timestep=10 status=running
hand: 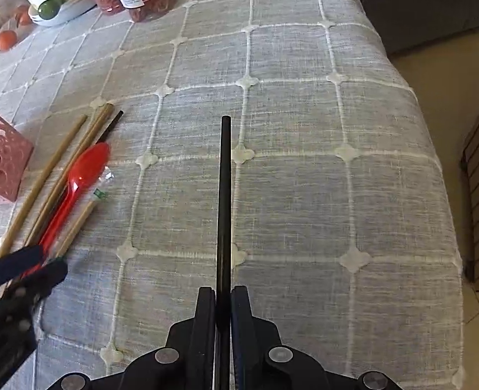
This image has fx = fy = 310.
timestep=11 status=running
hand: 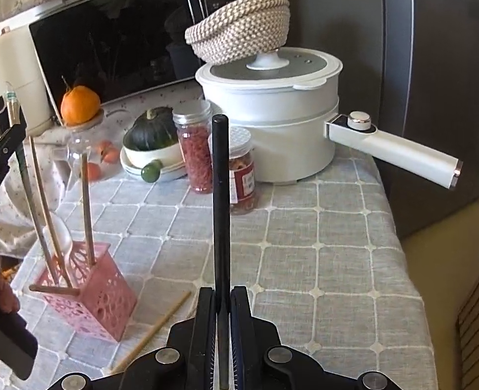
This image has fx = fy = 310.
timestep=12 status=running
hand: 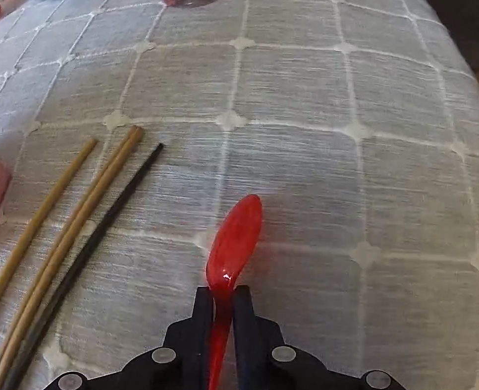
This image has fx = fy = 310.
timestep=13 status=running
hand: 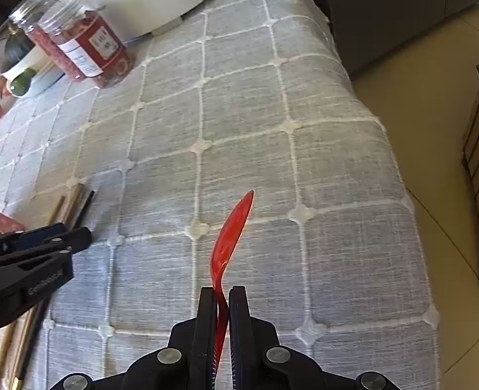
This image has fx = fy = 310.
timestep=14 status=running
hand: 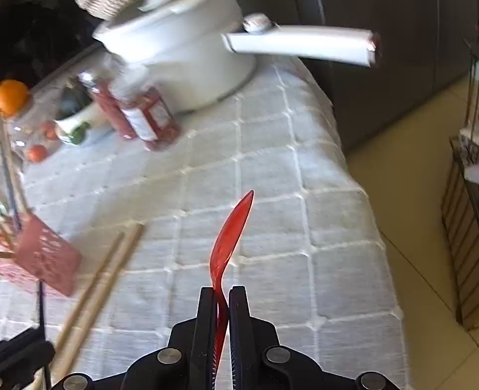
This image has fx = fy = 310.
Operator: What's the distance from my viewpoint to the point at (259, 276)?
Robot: 27.8 cm.
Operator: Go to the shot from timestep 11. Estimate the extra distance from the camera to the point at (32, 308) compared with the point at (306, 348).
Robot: 6.6 cm.
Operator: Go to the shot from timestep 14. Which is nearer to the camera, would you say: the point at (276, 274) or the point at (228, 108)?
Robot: The point at (276, 274).
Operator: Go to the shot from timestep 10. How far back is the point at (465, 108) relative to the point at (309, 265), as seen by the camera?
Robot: 36.0 cm.
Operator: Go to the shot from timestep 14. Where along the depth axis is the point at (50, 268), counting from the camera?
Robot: 30.4 cm.
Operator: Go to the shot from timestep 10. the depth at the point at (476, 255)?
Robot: 37.2 cm.
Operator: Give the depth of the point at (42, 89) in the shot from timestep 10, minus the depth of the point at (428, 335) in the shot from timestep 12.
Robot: 18.8 cm.
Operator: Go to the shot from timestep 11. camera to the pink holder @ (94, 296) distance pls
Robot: 27.2 cm.
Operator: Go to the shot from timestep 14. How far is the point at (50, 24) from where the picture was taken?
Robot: 48.8 cm.
